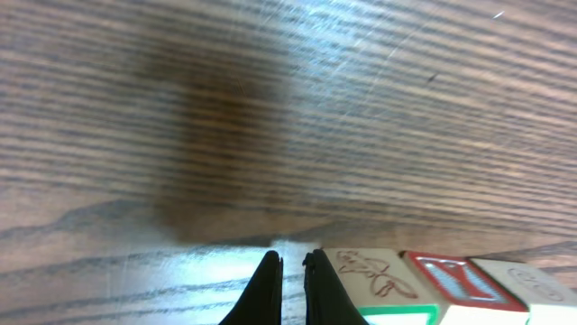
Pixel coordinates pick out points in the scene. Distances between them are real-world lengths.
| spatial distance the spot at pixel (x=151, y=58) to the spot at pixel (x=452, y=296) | 11 cm |
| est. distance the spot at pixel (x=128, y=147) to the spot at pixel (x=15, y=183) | 4 cm |
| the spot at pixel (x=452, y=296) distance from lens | 9 cm |
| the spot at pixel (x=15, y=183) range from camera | 9 cm |
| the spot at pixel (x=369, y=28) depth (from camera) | 9 cm |
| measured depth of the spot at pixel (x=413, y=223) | 11 cm |
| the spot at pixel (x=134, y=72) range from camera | 8 cm |
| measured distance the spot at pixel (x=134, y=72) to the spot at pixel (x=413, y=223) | 11 cm |
